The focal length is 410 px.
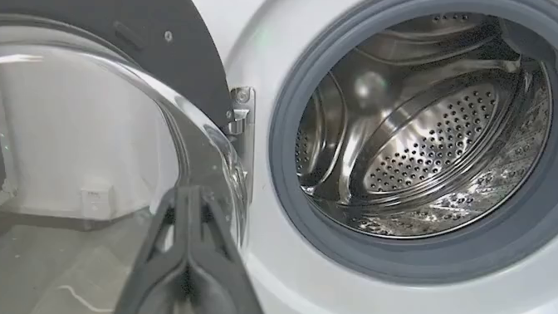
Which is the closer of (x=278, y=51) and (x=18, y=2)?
(x=18, y=2)

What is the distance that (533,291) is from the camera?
513 millimetres

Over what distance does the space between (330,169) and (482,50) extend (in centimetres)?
32.9

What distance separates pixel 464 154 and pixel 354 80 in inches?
9.12

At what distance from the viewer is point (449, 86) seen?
77.9 cm

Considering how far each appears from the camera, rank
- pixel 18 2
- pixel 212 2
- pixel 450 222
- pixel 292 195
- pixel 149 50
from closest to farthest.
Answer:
pixel 18 2
pixel 149 50
pixel 212 2
pixel 292 195
pixel 450 222

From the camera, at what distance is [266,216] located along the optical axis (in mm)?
492

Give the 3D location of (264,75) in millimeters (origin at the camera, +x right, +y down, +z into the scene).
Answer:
(-18, -86, 437)

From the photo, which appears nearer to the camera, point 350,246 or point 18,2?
point 18,2

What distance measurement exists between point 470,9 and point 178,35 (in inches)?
10.80

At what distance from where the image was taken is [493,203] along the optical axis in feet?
1.80

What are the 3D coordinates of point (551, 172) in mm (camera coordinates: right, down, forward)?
(290, 18, 493)

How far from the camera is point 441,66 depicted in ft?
2.52

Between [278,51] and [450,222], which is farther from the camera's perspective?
[450,222]

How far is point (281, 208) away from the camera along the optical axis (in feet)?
1.61

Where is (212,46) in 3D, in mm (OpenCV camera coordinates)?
(-57, -92, 338)

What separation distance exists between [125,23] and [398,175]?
0.68 m

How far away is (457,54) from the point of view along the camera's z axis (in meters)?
0.75

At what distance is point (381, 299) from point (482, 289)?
4.46 inches

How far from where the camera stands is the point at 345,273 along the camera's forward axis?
1.696ft

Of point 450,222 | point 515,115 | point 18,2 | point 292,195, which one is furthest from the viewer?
point 515,115

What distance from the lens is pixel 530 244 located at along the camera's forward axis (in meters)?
0.50

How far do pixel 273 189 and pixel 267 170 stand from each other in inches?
0.99
